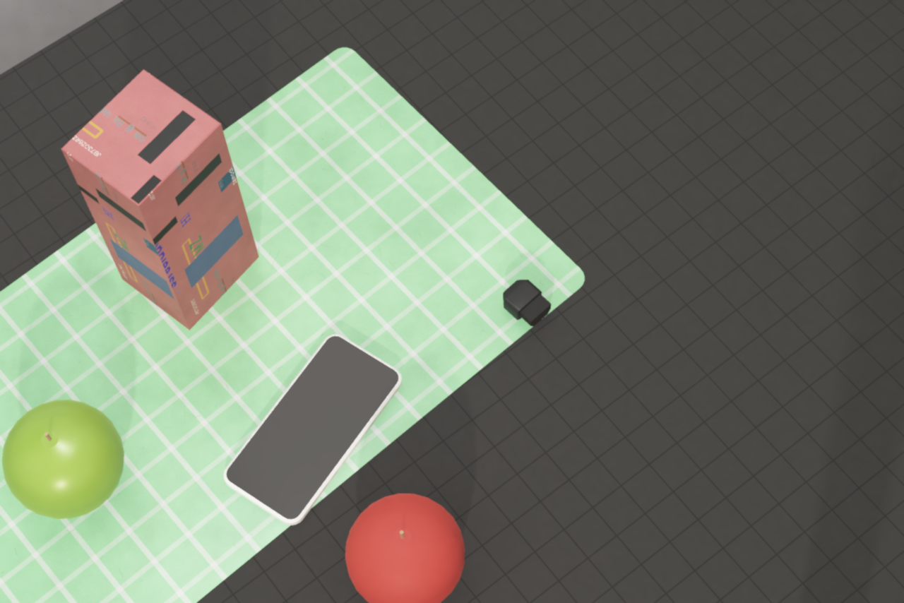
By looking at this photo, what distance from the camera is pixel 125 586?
111.1 centimetres

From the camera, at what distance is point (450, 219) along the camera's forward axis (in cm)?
123.5

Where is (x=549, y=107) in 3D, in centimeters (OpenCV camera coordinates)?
(7.9, -15.7, 127.8)

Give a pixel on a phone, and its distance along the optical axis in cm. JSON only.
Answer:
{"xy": [313, 429], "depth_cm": 115.1}

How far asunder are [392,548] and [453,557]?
4.3 cm

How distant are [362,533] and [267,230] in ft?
0.949

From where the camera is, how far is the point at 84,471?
1.079 meters

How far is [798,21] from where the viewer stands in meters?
1.310

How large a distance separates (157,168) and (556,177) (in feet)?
1.147

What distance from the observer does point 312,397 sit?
3.813 feet

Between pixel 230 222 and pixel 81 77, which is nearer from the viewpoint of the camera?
pixel 230 222

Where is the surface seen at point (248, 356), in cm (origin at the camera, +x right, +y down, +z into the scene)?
(-15.4, 4.1, 118.7)

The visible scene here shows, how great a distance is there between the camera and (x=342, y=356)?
1176 mm

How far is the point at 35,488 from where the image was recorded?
1076mm

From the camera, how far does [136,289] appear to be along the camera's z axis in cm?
121.0

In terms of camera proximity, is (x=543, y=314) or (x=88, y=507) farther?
(x=543, y=314)

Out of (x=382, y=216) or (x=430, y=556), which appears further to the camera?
(x=382, y=216)

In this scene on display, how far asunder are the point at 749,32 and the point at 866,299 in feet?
0.841
